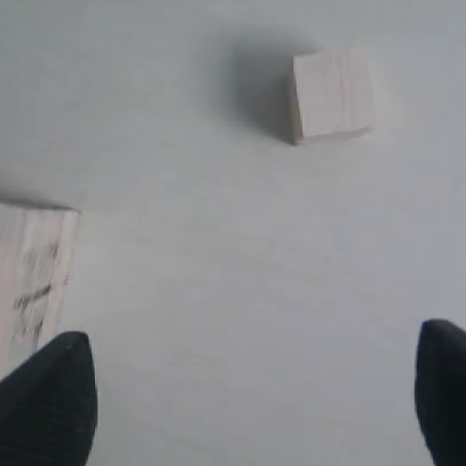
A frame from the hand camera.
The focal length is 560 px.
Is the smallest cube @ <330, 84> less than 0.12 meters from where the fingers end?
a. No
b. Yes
a. No
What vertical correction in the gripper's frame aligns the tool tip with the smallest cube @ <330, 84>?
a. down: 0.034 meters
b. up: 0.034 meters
b. up: 0.034 meters
